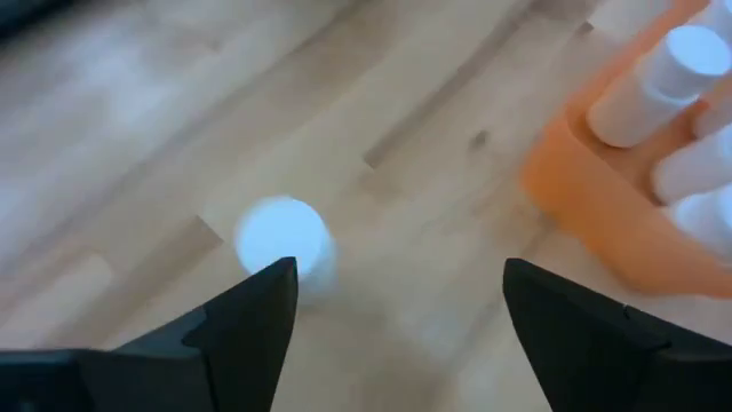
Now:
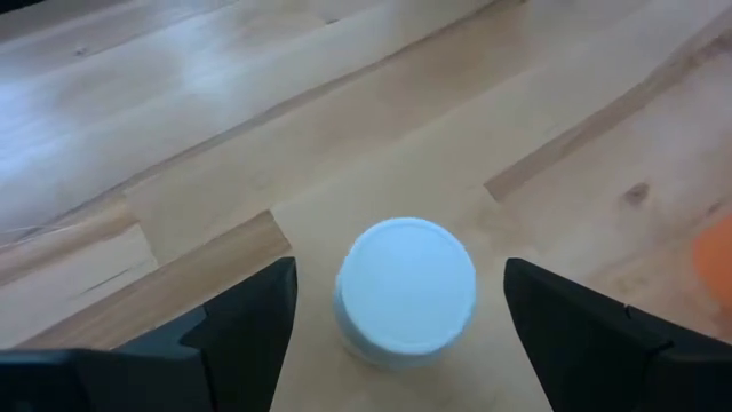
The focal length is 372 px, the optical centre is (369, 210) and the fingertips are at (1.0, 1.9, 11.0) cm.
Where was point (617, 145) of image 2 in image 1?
[462, 105]
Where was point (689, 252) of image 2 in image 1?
[517, 176]
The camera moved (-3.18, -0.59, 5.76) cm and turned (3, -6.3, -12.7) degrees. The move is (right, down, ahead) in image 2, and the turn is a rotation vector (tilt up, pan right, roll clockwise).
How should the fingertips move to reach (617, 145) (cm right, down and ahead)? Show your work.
Same point in image 1: (462, 105)
Lens distortion: small
Without the rotation = (462, 105) rotated by (-3, 6.3, 12.7) degrees = (525, 150)
Shift in x = 525 − 617 = -92 px
Pixels from centre = 525 − 369 = 156 px
Depth = (focal length × move right − pixels from centre × move ahead) ÷ shift = (372 × (-3.18) − 156 × 5.76) ÷ (-92) = (-1182.96 − 898.56) ÷ (-92) = -2081.52 ÷ (-92) = 22.6 cm
Right of the camera ≈ 15.3 cm
Down from the camera ≈ -4.0 cm
From the fingertips = (right, down, depth) − fingertips = (15.3, -4.0, 22.6) − (1.0, 1.9, 11.0) = (14.3, -5.9, 11.6) cm
Between the fingers? no
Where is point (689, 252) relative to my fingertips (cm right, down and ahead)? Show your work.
Same point in image 1: (517, 176)
Lens distortion: small
Without the rotation = (517, 176) rotated by (-3, 6.3, 12.7) degrees = (568, 234)
Shift in x = 568 − 689 = -121 px
Pixels from centre = 568 − 369 = 199 px
Depth = (focal length × move right − pixels from centre × move ahead) ÷ shift = (372 × (-3.18) − 199 × 5.76) ÷ (-121) = (-1182.96 − 1146.24) ÷ (-121) = -2329.2 ÷ (-121) = 19.2 cm
Right of the camera ≈ 16.8 cm
Down from the camera ≈ 2.2 cm
From the fingertips = (right, down, depth) − fingertips = (16.8, 2.2, 19.2) − (1.0, 1.9, 11.0) = (15.8, 0.3, 8.2) cm
Between the fingers? no
